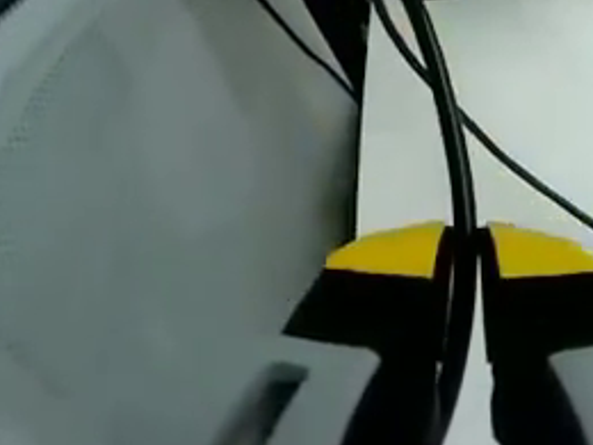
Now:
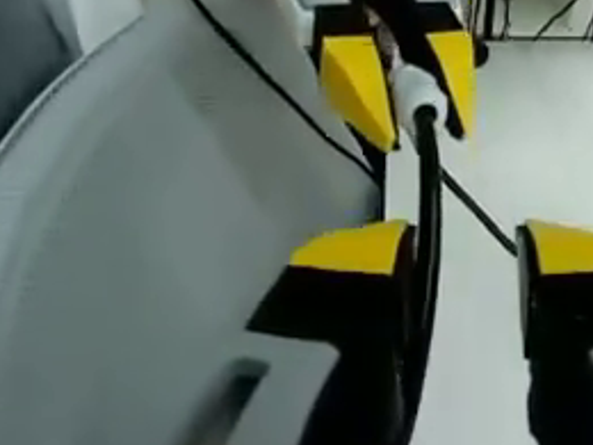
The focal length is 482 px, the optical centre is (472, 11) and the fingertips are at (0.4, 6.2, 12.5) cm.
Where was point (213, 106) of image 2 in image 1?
[198, 5]
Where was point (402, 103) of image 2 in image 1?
out of view
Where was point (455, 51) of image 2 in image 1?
out of view
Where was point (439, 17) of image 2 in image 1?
out of view
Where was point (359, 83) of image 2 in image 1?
out of view
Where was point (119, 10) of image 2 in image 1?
out of view
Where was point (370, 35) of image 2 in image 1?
out of view
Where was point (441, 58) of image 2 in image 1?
out of view
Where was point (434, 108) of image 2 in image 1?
out of view
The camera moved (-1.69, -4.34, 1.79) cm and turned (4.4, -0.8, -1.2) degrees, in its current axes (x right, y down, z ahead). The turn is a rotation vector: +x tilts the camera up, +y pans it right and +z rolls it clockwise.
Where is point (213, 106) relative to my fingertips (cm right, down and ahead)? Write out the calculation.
In image 1: (198, 5)
Lens distortion: too large to triangulate
Depth by eye ~ 26.8 cm
Right of the camera ~ -16.3 cm
Down from the camera ~ 6.0 cm
Offset = (right, down, depth) - fingertips = (-16.3, 6.0, 26.8) - (0.4, 6.2, 12.5) = (-16.7, -0.2, 14.3) cm
Is that point where the fingertips would close? no
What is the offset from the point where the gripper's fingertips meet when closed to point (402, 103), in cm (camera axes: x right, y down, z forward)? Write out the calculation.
In image 1: out of view, so can't triangulate
Depth by eye ~ 17.1 cm
Right of the camera = (x - centre x) * depth / focal length = (402 - 472) * 17.1 / 482 = -2.5 cm
Down from the camera = (y - centre y) * depth / focal length = (103 - 11) * 17.1 / 482 = 3.3 cm
Offset = (right, down, depth) - fingertips = (-2.5, 3.3, 17.1) - (0.4, 6.2, 12.5) = (-2.9, -2.9, 4.6) cm
Is that point where the fingertips would close? no
